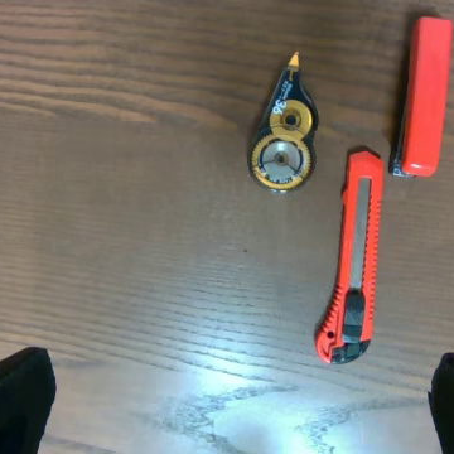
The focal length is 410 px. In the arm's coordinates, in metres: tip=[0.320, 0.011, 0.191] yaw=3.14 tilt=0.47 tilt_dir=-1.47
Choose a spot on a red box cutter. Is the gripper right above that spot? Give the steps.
Red box cutter: at (344, 332)
Going straight down, the gripper lands at: (253, 277)
Gap right in the image ≈ 0.064 m
Gap up in the image ≈ -0.037 m
Image right, in the arm's axes = (cos(yaw), sin(yaw)) = (cos(3.14), sin(3.14)) = (-1.000, 0.002)
Image up, in the arm's axes = (-sin(yaw), cos(yaw)) = (-0.002, -1.000)
Move = gap right × image right + gap up × image up = 0.064 × (-1.000, 0.002) + (-0.037) × (-0.002, -1.000) = (-0.064, 0.037) m
Target = tip + move = (0.320, 0.011) + (-0.064, 0.037) = (0.256, 0.048) m
Length of the move = √((-0.064)² + 0.037²) = 0.074 m
Lined up (within 0.02 m)? 0.074 ≥ 0.02, so no
